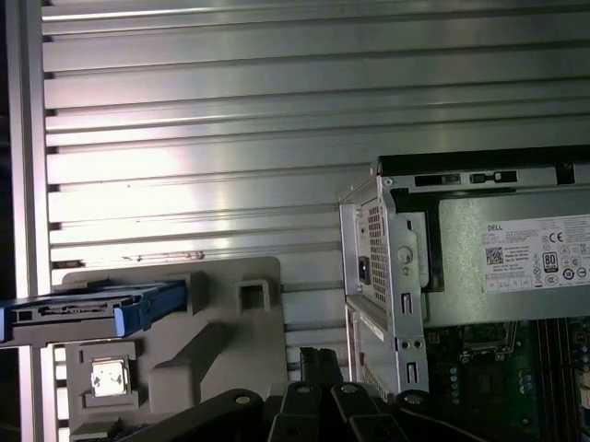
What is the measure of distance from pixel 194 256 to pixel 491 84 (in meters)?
0.365

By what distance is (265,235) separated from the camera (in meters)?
0.376

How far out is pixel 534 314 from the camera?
0.713ft

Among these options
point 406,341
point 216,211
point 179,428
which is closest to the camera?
point 179,428

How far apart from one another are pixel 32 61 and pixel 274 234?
31.2cm

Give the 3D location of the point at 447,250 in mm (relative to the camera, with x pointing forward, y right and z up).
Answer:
(217, 91, -14)

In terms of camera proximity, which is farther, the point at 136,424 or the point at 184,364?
the point at 136,424

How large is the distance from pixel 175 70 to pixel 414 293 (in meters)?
0.331

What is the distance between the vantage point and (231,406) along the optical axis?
0.324ft

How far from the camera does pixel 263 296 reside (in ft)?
1.081

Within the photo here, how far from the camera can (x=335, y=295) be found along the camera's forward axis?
0.373m

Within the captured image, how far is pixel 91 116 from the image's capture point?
0.378 m

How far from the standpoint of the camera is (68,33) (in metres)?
0.382

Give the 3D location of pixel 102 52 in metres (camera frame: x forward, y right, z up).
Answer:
(0.381, -0.203, 0.183)

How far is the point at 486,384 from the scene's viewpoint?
35.3 cm

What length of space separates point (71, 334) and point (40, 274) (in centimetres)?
20.2

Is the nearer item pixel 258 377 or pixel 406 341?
pixel 406 341

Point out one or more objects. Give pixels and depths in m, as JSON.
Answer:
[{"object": "grey holder", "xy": [221, 321], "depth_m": 0.365}]
